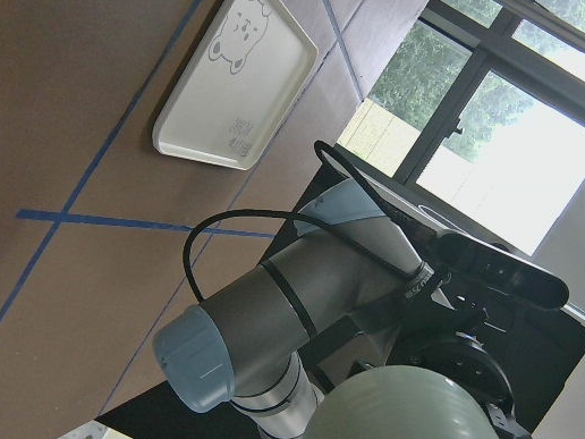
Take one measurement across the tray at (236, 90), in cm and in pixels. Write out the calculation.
Physical span ~ 22.3 cm
Opposite edges: (196, 159), (285, 6)
Span in the image = sqrt((285 - 196)**2 + (159 - 6)**2) = 177 px
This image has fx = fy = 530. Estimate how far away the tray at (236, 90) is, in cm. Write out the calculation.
Distance from the camera = focal length * physical span / span in the image = 530 * 22.3 / 177 = 66.8 cm
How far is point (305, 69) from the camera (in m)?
0.835
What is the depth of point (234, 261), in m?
1.128
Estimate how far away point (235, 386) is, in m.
0.427
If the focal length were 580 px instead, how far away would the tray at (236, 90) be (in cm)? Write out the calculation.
Distance from the camera = focal length * physical span / span in the image = 580 * 22.3 / 177 = 73.1 cm
